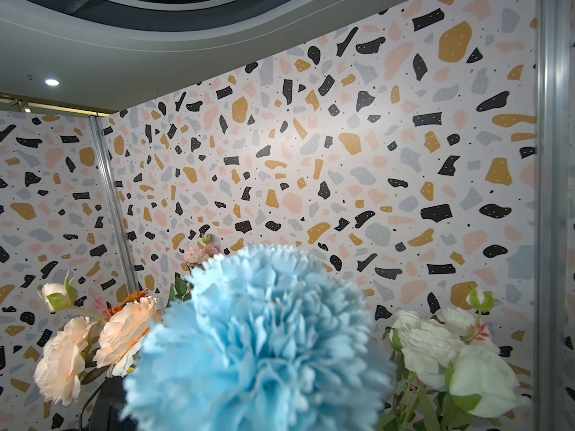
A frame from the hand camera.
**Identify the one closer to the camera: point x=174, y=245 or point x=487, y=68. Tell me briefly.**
Going with point x=487, y=68.

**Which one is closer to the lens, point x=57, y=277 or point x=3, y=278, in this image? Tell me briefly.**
Looks like point x=3, y=278.

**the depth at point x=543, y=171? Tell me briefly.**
Maybe 504mm.

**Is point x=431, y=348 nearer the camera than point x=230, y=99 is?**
Yes.

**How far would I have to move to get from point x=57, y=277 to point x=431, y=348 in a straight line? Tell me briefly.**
Estimated: 988mm.

